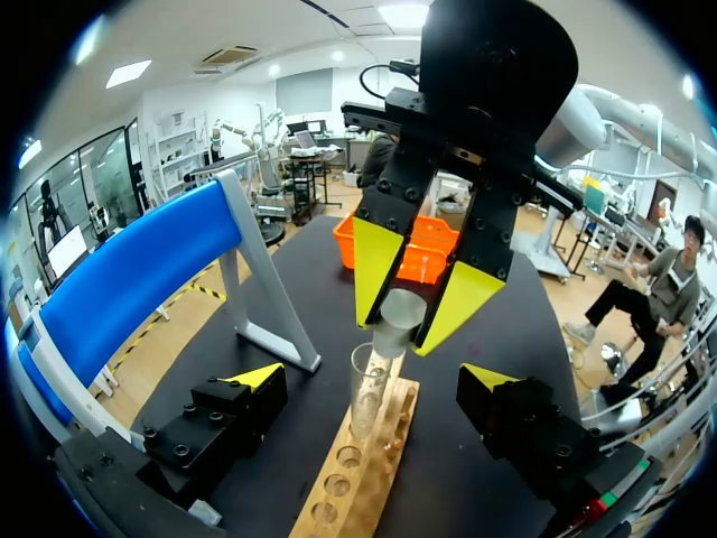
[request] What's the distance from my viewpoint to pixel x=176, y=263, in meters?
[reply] 0.147 m.
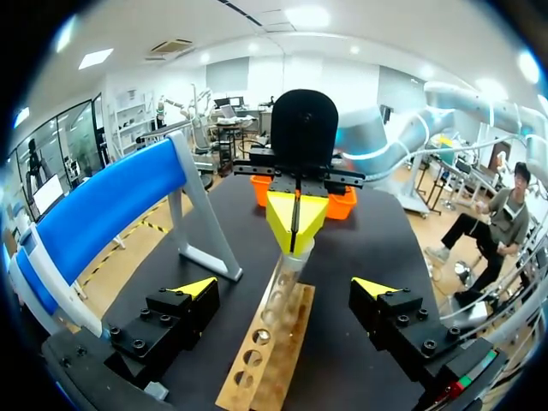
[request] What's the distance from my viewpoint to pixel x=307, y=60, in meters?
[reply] 3.594 m.
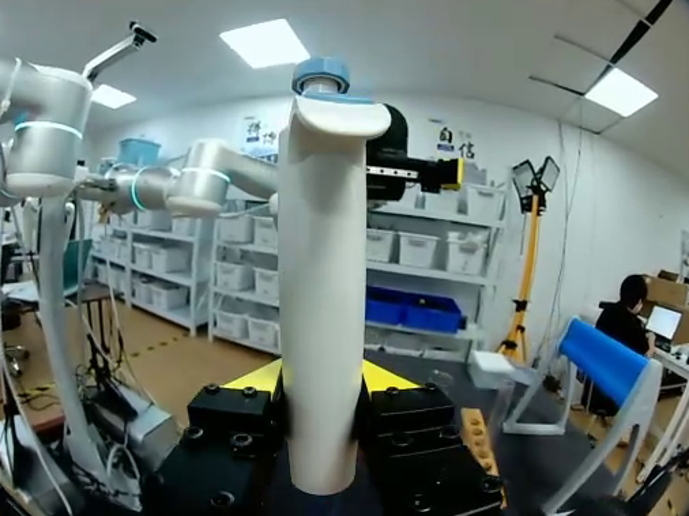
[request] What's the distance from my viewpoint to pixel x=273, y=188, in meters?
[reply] 0.690 m.
